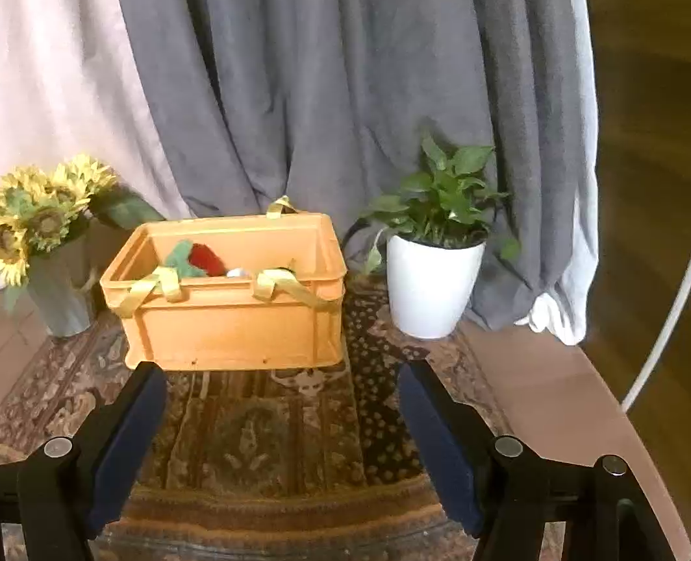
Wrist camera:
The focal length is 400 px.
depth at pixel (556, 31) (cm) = 38.5
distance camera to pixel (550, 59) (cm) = 40.7
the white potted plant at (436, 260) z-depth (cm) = 50.1
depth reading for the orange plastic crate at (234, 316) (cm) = 46.6
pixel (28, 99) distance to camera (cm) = 45.4
